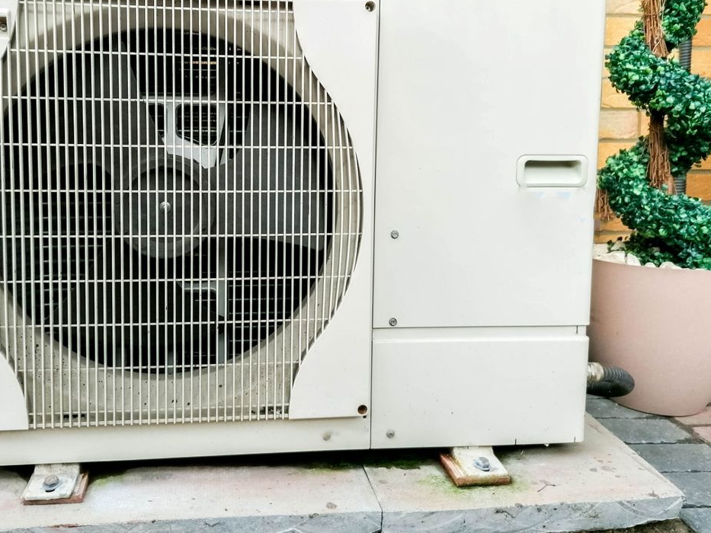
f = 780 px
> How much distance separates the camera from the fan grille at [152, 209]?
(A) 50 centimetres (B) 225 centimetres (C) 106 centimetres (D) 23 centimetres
C
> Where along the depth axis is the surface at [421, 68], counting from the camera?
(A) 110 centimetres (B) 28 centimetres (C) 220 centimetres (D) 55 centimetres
A
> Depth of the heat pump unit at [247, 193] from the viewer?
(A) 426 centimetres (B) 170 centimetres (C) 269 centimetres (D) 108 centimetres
D
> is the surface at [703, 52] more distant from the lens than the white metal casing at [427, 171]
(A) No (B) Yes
B
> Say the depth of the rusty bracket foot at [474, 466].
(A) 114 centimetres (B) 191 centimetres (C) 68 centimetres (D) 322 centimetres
A
